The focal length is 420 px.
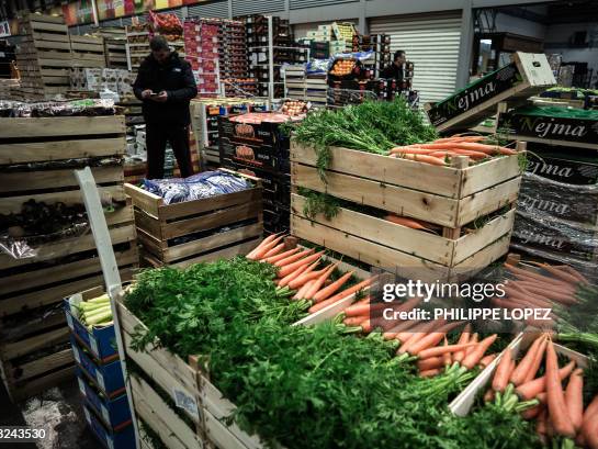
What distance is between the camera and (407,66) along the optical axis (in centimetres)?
1103

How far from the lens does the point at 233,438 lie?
1.62 meters

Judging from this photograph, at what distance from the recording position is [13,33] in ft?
99.1

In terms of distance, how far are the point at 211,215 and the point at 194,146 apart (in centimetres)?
349

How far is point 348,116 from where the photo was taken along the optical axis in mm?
2984

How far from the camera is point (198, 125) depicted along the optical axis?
7.13m

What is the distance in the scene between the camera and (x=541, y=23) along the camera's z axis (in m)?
16.1

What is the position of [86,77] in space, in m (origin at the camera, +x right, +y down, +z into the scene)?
(-5.17, -3.57, 10.34)

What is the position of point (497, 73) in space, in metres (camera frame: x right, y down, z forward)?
(1.38, -1.05, 2.88)

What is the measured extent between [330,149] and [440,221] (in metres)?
0.85

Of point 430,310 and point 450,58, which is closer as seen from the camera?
point 430,310

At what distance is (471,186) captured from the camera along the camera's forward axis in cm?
217

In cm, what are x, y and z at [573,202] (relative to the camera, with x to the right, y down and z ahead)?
(184, -15, 277)

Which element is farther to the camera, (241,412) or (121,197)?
(121,197)

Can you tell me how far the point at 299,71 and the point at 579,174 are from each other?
30.4 feet

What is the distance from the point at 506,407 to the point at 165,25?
10836mm

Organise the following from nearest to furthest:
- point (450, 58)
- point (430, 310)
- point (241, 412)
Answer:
point (241, 412), point (430, 310), point (450, 58)

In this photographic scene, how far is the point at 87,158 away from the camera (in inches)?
126

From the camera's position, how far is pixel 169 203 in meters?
3.59

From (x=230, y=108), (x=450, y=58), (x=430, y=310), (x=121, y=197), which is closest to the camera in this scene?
(x=430, y=310)

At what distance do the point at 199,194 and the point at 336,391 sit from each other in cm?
270

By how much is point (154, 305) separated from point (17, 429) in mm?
1887

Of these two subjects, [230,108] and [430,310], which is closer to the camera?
[430,310]
